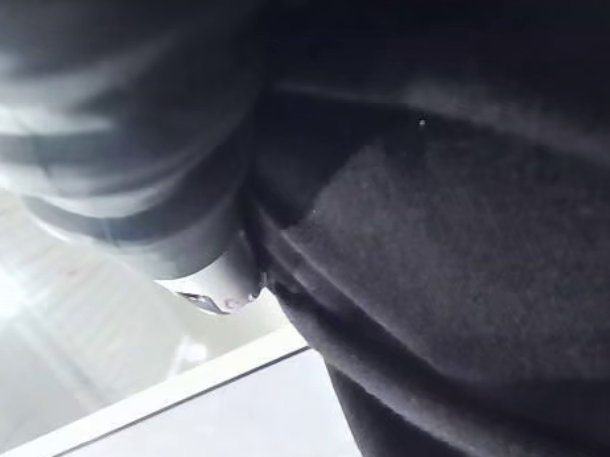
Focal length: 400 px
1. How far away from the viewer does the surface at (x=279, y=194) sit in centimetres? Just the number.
7.7
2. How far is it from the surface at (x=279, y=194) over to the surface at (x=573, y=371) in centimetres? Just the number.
6.1
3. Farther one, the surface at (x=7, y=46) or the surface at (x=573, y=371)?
surface at (x=573, y=371)
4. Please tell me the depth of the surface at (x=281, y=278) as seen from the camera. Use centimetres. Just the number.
8.1
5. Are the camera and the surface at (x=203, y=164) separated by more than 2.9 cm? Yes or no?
Yes.
